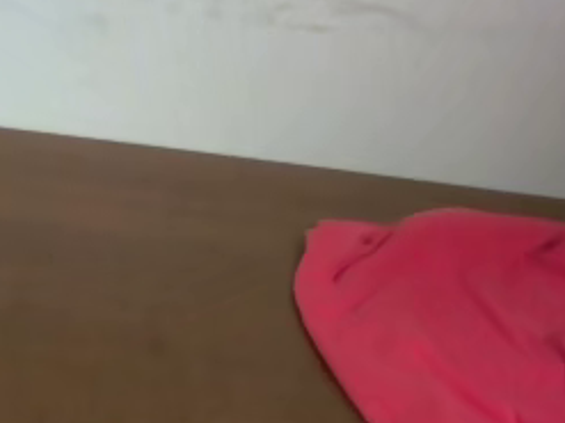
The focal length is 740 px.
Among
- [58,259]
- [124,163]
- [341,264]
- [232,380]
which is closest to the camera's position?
[232,380]

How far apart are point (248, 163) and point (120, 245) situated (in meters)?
0.184

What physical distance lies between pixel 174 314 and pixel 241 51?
264mm

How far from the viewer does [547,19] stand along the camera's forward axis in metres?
0.628

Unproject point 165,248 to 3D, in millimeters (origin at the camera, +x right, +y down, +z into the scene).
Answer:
(-78, 24, 488)

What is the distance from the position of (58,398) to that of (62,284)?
10.0 centimetres

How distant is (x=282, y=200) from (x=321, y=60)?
12.2cm

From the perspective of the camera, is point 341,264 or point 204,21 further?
point 204,21

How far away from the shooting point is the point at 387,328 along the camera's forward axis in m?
0.447

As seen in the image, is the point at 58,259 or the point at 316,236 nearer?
the point at 58,259

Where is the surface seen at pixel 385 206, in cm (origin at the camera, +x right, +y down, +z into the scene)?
(7.6, -0.3, 61.2)

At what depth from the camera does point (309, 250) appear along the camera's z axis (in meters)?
0.511

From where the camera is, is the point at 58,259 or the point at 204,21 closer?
the point at 58,259

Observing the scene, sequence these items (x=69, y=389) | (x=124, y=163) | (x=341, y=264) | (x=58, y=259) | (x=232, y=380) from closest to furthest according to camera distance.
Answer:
(x=69, y=389) < (x=232, y=380) < (x=58, y=259) < (x=341, y=264) < (x=124, y=163)

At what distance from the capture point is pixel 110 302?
0.422 meters

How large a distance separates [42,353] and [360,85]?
1.202 feet

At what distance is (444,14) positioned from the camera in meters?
0.616

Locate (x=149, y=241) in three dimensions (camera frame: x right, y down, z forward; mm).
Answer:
(-89, 20, 493)

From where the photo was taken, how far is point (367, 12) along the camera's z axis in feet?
1.996

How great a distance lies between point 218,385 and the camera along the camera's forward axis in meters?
0.380

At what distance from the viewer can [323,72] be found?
0.624 m

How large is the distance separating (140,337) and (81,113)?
0.277 meters

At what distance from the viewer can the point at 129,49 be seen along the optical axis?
0.594m
